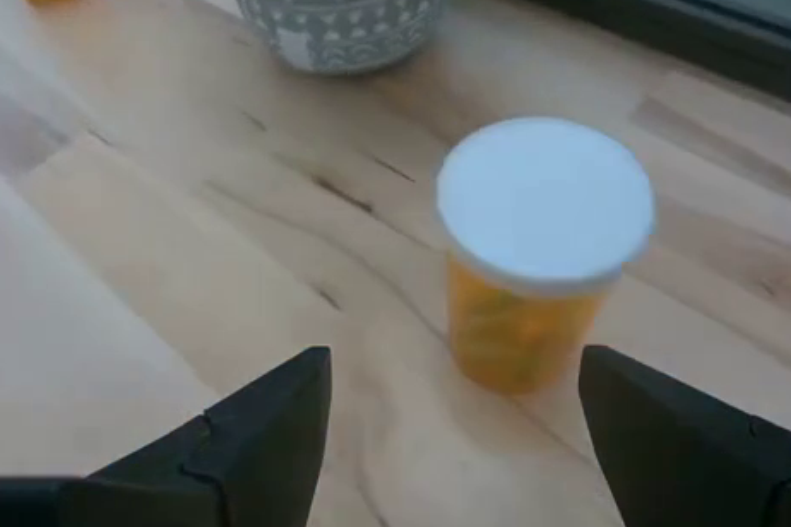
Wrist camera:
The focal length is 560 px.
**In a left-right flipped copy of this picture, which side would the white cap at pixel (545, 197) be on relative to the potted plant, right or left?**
left

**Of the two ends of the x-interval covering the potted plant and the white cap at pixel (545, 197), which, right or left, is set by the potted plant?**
left

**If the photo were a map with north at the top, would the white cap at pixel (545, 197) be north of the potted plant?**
no

